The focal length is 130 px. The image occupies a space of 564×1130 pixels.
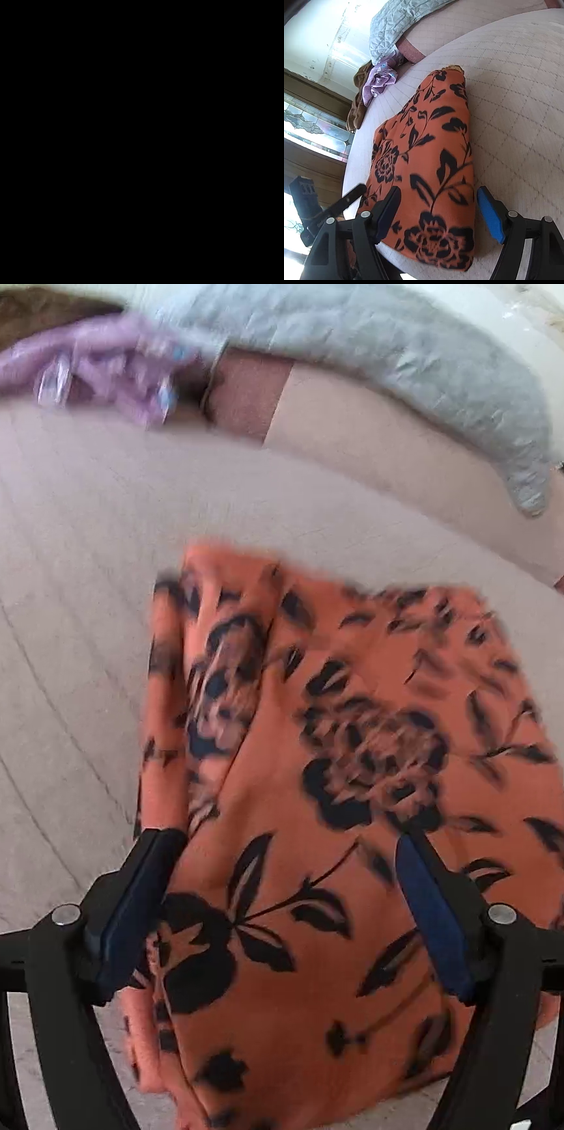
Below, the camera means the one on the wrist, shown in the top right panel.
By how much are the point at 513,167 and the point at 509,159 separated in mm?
12

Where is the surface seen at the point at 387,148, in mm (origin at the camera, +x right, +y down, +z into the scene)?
(-68, 15, 242)

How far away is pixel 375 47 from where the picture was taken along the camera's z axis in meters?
0.45

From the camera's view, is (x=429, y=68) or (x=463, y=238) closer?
(x=463, y=238)

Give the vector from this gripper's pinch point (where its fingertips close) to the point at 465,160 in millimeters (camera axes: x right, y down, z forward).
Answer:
(29, -26, 11)

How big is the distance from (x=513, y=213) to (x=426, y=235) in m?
0.09

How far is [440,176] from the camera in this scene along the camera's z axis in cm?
13.0

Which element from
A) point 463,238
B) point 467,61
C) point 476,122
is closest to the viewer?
point 463,238

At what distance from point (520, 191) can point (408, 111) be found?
0.22 metres

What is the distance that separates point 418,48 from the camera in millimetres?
464

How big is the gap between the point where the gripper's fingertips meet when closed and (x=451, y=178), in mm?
16

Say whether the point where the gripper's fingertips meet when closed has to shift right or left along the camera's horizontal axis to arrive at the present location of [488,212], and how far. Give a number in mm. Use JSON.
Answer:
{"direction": "right", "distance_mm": 30}

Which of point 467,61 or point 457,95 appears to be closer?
point 457,95

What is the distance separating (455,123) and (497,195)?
102mm

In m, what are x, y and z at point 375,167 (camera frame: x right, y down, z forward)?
(-0.096, 0.051, 0.247)

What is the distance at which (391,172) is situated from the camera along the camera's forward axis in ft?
0.65

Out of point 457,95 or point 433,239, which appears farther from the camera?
point 457,95

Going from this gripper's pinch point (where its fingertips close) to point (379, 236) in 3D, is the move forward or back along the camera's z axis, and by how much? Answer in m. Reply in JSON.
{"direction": "back", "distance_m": 0.064}

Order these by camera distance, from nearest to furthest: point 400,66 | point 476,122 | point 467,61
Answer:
1. point 476,122
2. point 467,61
3. point 400,66

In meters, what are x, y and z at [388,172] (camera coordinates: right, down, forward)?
(-0.057, 0.050, 0.204)

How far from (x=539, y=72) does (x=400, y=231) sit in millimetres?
316

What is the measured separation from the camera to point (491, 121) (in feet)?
0.57

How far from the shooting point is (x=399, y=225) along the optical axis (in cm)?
14.0

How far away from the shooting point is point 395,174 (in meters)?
0.19

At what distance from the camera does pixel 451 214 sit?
109mm

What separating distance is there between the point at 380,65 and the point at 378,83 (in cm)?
9.6

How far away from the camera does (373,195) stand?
20.7 cm
